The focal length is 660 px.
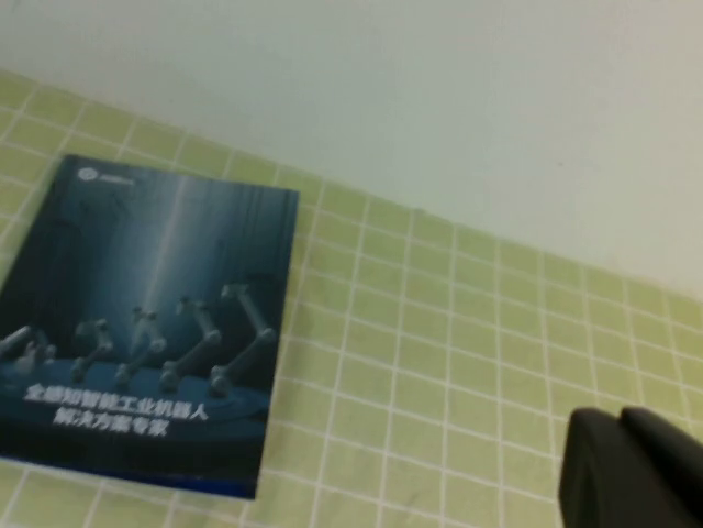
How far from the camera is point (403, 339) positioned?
1.952 feet

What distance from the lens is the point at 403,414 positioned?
549 millimetres

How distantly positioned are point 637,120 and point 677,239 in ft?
0.525

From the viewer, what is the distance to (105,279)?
20.98 inches

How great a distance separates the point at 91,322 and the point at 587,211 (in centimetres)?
47.3

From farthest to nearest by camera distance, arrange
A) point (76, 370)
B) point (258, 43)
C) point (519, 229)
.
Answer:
point (519, 229)
point (258, 43)
point (76, 370)

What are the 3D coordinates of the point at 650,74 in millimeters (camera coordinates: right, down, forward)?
(246, -167, 548)

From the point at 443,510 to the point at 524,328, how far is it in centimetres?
21.2

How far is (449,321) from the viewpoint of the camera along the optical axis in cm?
62.3

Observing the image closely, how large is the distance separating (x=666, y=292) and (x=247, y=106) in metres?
0.492

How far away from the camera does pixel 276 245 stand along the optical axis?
604 millimetres

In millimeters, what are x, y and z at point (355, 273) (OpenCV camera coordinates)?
(5, -5, 623)

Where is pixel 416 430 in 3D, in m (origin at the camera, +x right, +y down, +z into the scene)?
(0.055, 0.124, 0.543)

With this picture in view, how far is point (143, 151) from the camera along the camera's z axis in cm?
63.4

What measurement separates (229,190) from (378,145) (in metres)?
0.150

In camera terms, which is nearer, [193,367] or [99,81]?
[193,367]

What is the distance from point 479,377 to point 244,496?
23.7 centimetres

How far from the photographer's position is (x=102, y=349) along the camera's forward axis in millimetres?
497

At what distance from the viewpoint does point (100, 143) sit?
2.049ft

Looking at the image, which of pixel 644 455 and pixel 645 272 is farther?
pixel 645 272

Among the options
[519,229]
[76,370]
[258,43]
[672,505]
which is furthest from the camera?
[519,229]

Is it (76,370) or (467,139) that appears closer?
(76,370)

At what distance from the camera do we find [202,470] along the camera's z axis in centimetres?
46.4
